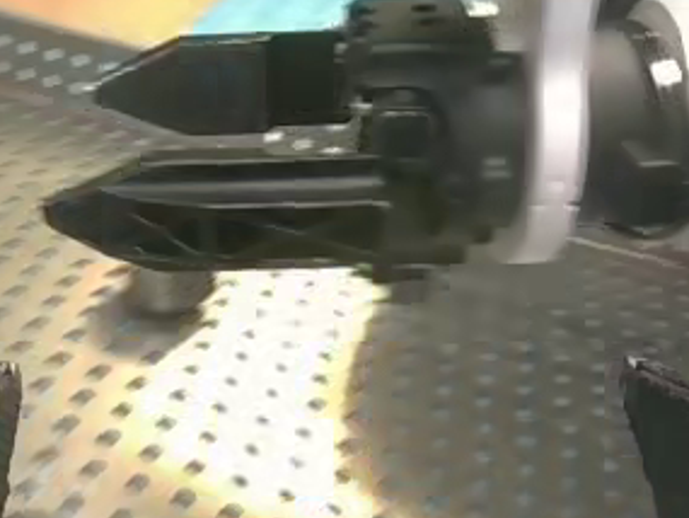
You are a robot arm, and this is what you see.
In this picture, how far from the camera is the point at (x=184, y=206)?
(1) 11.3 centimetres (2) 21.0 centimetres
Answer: 2
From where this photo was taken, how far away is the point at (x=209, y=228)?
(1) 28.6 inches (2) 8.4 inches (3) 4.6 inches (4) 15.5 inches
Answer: 2
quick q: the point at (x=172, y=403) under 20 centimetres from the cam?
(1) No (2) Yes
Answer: 1
